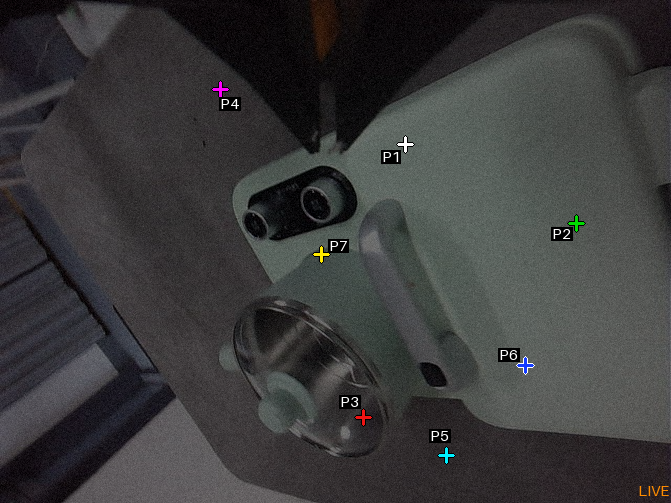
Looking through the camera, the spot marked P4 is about 18.8 inches away.
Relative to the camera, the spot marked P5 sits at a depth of 22.5 inches.
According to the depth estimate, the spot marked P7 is 16.4 inches from the camera.
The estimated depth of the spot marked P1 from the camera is 11.5 inches.
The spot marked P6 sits 12.8 inches from the camera.
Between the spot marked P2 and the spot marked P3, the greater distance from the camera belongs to the spot marked P3.
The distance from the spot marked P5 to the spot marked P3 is 8.7 inches.
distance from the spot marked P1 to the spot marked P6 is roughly 6.7 inches
